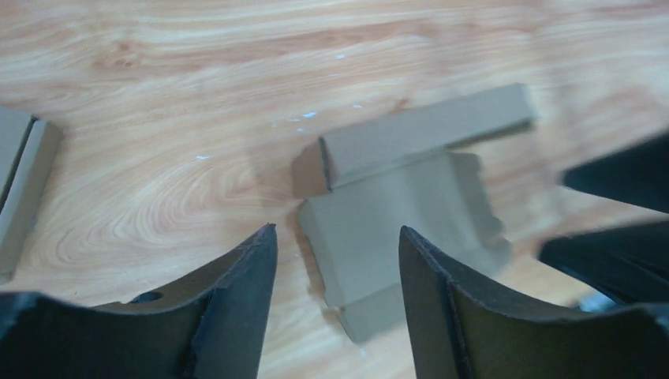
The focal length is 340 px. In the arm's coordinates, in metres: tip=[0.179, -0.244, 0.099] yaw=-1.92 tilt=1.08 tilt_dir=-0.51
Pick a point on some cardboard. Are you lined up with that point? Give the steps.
Cardboard: at (31, 137)
Spot straight below the gripper: (299, 238)
Error right in the image: about -0.147 m
Error up in the image: about 0.048 m
Image right, in the arm's axes = (cos(yaw), sin(yaw)) = (cos(-1.92), sin(-1.92)) = (-0.342, -0.940)
Image up, in the arm's axes = (-sin(yaw), cos(yaw)) = (0.940, -0.342)
Move = error right * image right + error up * image up = -0.147 * (-0.342, -0.940) + 0.048 * (0.940, -0.342) = (0.095, 0.122) m
Target = tip + move = (0.179, -0.244) + (0.095, 0.122) = (0.274, -0.122) m
Length of the move = sqrt(0.095^2 + 0.122^2) = 0.155 m
Lined up (within 0.02 m)? 0.155 >= 0.02, so no
